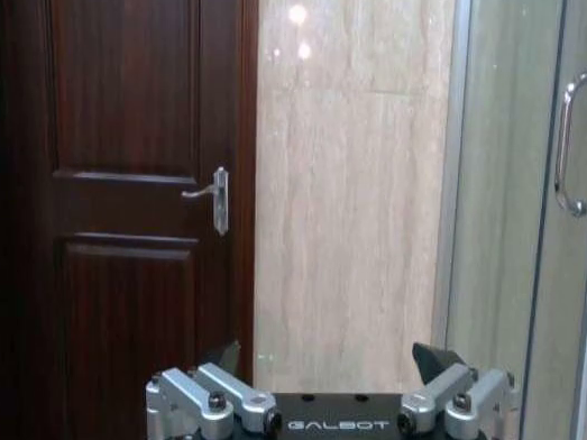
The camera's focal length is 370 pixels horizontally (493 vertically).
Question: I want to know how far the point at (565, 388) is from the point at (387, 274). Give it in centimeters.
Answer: Approximately 46.3 cm

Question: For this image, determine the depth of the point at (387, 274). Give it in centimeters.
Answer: Approximately 96.9 cm

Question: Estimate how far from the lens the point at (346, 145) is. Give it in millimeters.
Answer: Approximately 947 mm

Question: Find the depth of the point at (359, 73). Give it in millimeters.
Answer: Approximately 933 mm

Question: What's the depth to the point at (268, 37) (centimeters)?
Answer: Approximately 93.7 cm

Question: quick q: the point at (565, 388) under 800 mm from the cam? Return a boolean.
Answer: True

